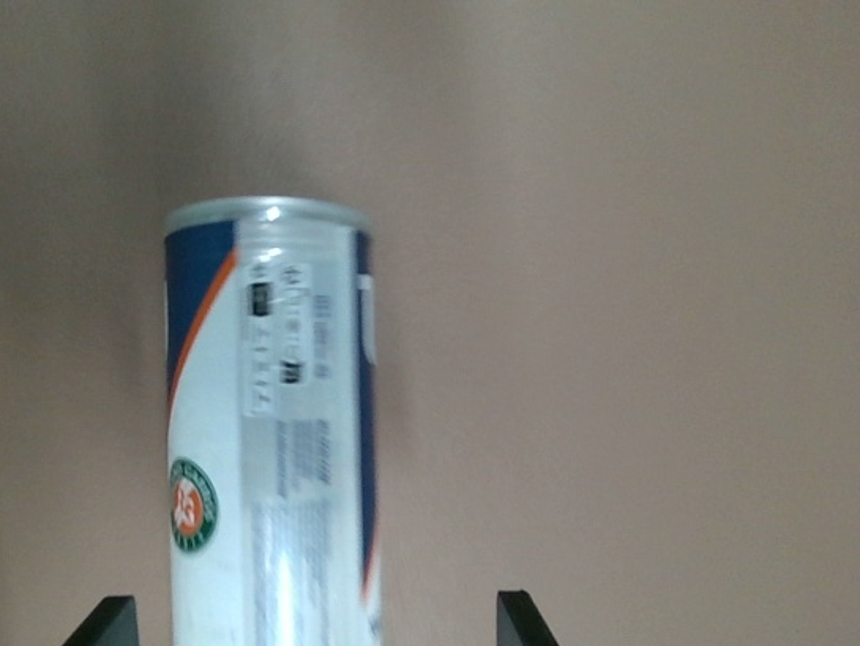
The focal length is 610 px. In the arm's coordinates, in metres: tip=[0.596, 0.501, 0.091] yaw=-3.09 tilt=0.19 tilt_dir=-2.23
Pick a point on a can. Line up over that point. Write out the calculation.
Can: at (269, 280)
Where the gripper would land: (316, 593)
Offset right in the image: about -0.012 m
Offset up in the image: about 0.089 m
Image right, in the arm's axes = (cos(yaw), sin(yaw)) = (cos(-3.09), sin(-3.09)) = (-0.999, -0.052)
Image up, in the arm's axes = (-sin(yaw), cos(yaw)) = (0.052, -0.999)
Move = offset right * image right + offset up * image up = -0.012 * (-0.999, -0.052) + 0.089 * (0.052, -0.999) = (0.017, -0.088) m
Goal = tip + move = (0.596, 0.501) + (0.017, -0.088) = (0.613, 0.413) m
Length of the move = sqrt(0.017^2 + (-0.088)^2) = 0.090 m
Lined up before moving (within 0.02 m)? 0.090 >= 0.02, so no
